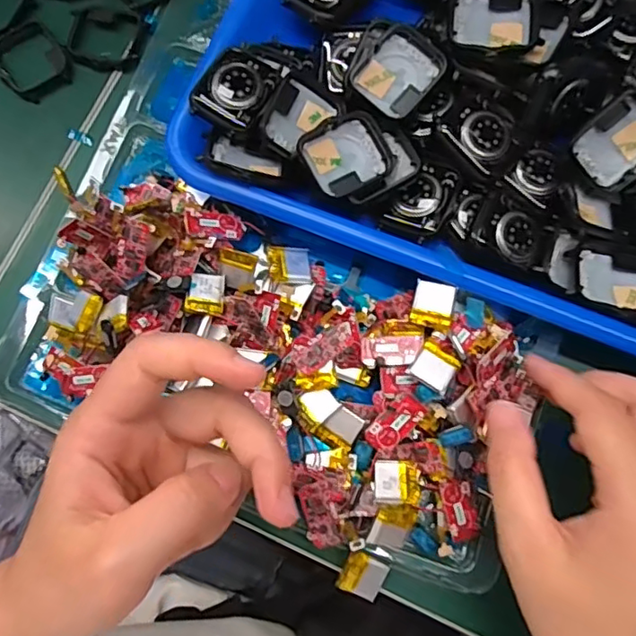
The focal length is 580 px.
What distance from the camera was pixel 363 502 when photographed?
277 mm

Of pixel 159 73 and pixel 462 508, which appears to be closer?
pixel 462 508

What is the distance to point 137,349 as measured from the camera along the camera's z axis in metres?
0.18

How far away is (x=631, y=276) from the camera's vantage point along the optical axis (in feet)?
0.95

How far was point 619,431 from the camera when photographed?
0.738ft

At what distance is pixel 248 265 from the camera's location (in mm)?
280

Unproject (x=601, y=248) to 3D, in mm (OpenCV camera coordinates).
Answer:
(135, -34, 287)

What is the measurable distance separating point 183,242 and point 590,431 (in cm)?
19.5

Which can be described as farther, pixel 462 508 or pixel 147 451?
pixel 462 508

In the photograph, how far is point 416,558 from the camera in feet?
0.91

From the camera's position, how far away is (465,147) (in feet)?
0.93

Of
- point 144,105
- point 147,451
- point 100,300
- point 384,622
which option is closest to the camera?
point 147,451

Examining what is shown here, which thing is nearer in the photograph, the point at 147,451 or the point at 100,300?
the point at 147,451

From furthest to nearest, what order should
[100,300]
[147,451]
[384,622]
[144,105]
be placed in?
[384,622], [144,105], [100,300], [147,451]

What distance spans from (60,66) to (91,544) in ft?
0.90

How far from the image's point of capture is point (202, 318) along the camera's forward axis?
27.7 centimetres

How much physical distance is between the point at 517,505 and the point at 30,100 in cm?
32.6

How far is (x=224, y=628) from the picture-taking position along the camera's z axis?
350 mm

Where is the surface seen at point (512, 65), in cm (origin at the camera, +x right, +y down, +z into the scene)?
(9.5, -12.4, 28.6)

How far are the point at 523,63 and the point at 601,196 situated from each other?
3.00 inches

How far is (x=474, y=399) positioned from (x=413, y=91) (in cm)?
15.2

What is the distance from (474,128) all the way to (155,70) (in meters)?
0.18

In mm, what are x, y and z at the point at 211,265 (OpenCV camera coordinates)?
(-54, -27, 289)
